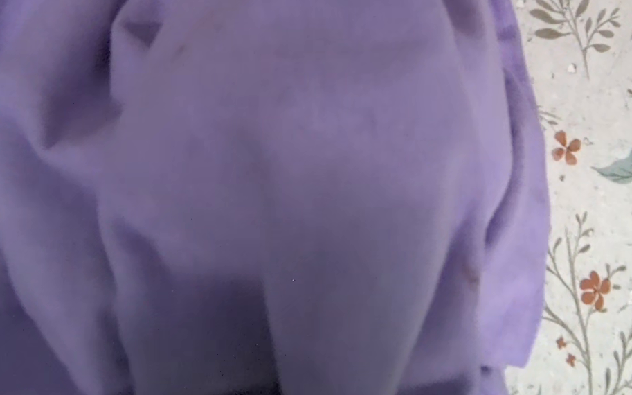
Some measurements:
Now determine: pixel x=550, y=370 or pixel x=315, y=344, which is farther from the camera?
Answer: Pixel x=550, y=370.
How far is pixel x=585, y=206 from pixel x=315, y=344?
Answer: Approx. 0.142 metres.
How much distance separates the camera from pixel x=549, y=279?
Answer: Approx. 0.175 metres.
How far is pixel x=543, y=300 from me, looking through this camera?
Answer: Approx. 0.162 metres.
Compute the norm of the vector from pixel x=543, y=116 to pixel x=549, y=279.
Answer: Approx. 0.056 metres.
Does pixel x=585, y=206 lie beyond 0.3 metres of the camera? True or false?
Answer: False.
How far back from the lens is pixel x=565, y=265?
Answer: Approx. 0.176 metres.
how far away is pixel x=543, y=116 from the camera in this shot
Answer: Approx. 0.174 metres.
